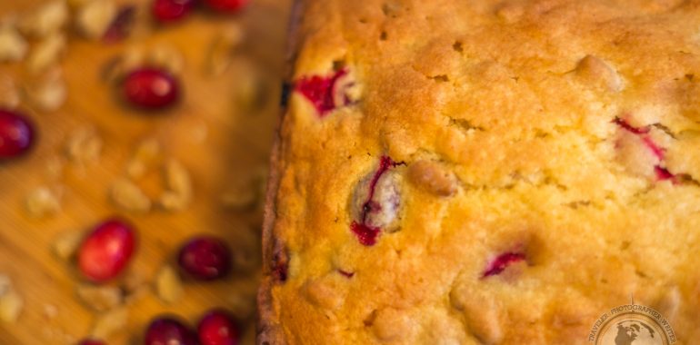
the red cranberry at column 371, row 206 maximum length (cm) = 2
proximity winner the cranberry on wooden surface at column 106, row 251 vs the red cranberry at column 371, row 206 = red cranberry
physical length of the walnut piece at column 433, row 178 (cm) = 1
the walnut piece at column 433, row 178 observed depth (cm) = 22
